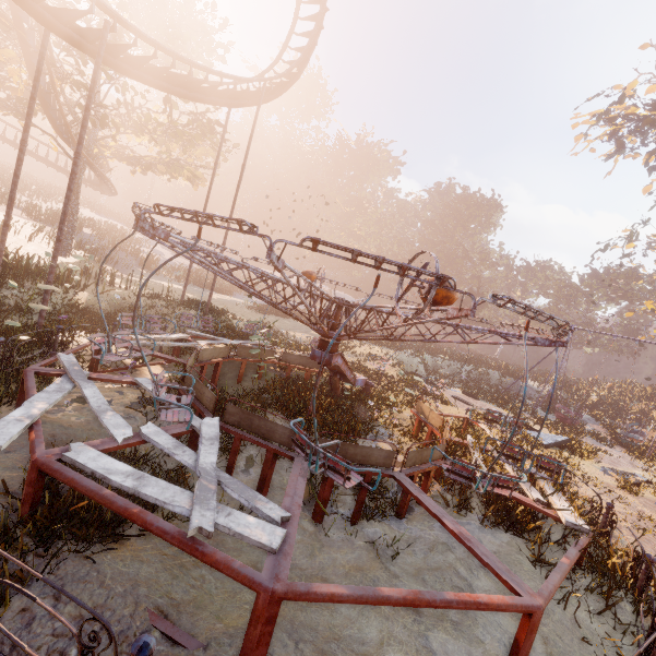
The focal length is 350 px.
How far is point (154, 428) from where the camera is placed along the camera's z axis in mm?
5435

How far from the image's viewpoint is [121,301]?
1682cm

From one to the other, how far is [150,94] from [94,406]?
205 feet

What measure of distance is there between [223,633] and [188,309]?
638 inches

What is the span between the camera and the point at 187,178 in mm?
26577

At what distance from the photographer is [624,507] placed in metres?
9.67

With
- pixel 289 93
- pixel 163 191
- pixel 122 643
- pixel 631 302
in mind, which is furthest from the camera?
pixel 163 191

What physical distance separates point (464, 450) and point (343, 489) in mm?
5458

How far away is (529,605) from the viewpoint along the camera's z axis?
13.3 feet

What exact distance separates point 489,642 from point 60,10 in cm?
1679

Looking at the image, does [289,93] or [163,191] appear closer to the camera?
[289,93]

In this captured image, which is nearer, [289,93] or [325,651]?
[325,651]

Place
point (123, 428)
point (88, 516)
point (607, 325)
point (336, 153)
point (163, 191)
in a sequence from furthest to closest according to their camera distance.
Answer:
point (163, 191) > point (336, 153) > point (607, 325) > point (123, 428) > point (88, 516)

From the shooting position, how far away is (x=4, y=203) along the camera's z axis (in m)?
28.5

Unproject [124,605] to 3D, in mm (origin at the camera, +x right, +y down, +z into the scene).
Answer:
(-2127, 2901, 3742)

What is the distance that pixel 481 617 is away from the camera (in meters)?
4.85

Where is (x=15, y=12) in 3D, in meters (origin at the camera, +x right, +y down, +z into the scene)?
(-13.69, -13.84, 15.05)

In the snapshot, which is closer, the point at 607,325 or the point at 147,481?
the point at 147,481

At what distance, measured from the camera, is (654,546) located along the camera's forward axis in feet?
25.8

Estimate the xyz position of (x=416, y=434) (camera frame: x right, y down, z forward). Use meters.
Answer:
(2.63, 3.17, 10.44)

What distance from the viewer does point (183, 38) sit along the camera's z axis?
801 inches

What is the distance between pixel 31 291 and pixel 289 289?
50244 millimetres

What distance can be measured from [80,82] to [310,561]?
910 inches
